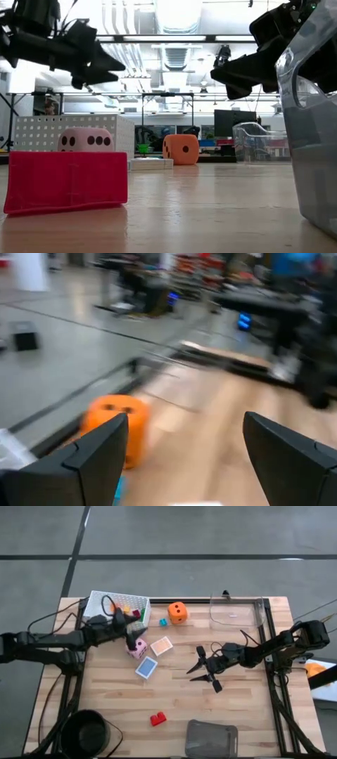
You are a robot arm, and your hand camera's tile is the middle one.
fingertips to the orange die located at (136, 423) (cm) = 21
